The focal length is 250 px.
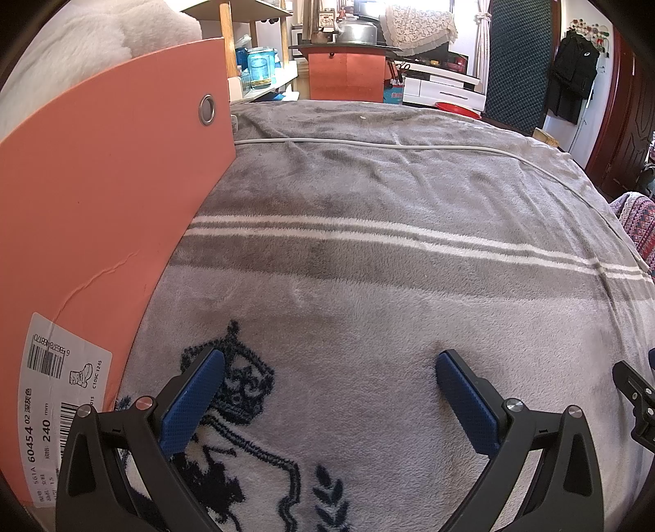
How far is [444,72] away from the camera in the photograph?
1.294 metres

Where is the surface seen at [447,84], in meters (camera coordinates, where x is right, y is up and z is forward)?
(0.955, 1.458, 1.376)

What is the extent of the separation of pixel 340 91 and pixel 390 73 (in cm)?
30.6

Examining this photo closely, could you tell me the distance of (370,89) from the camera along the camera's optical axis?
111.5 centimetres

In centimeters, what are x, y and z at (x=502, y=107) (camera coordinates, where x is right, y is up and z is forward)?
(161.9, 149.7, 148.1)

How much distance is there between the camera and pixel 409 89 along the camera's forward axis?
1.475m

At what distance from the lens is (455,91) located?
138.6 cm

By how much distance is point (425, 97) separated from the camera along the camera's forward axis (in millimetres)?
1494

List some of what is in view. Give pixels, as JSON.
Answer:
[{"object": "pink box", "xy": [102, 205]}]

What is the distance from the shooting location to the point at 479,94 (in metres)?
1.340

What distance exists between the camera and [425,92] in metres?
1.461

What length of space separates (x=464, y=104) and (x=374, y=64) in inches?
39.16

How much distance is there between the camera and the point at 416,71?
53.53 inches
